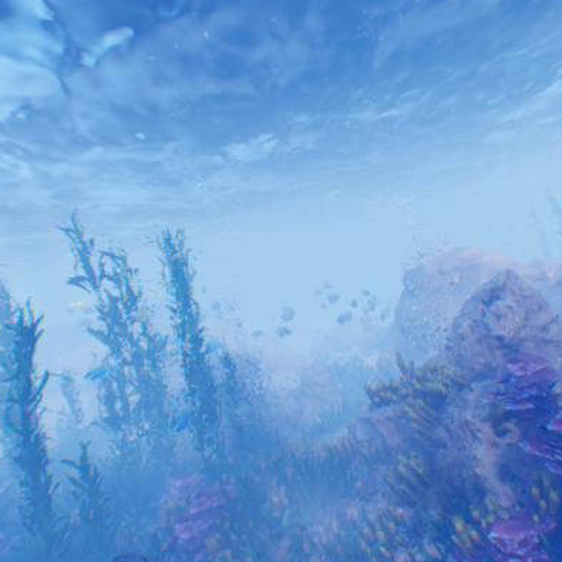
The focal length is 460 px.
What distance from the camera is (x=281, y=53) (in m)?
14.2

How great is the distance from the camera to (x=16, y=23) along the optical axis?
442 inches

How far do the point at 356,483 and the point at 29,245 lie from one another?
3597 cm

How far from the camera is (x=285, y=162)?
27.1m

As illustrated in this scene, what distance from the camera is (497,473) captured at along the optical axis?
24.9 feet

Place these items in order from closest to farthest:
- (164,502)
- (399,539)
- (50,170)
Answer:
(399,539) → (164,502) → (50,170)

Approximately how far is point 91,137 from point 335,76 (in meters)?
9.78

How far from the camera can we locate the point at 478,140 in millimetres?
29605

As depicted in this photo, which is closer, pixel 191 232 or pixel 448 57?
pixel 448 57

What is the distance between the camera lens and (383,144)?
26.7 metres

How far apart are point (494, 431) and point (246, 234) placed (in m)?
49.9

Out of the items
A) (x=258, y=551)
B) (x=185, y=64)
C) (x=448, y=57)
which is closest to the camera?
(x=258, y=551)

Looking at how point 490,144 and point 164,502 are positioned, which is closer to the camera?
point 164,502

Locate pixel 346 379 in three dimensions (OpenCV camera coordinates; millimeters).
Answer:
(3625, 5131, 24189)

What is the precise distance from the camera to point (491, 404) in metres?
7.69

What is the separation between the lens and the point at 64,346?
141 ft

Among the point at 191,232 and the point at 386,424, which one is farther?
the point at 191,232

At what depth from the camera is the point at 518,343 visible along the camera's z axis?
9403 mm

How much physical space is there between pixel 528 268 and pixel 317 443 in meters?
10.9

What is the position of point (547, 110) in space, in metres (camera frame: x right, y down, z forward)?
(16.20, -10.41, 25.14)

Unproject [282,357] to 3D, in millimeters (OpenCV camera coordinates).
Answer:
(370, 5641, 34803)

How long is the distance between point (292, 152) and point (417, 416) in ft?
62.8

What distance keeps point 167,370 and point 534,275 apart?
76.3ft
